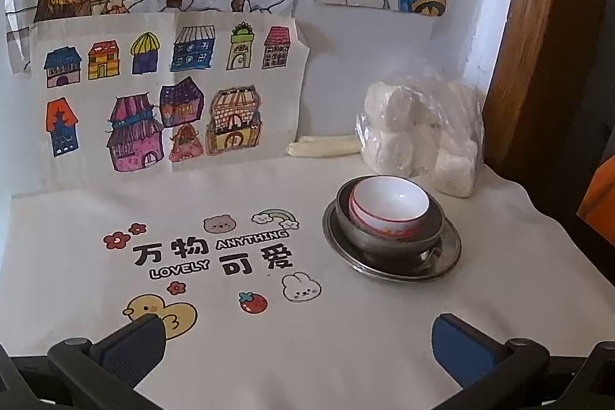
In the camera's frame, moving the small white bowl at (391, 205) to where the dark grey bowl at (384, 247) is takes 1 centimetre left, 5 centimetres down and 3 centimetres back.
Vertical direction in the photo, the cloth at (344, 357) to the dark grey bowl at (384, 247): up.
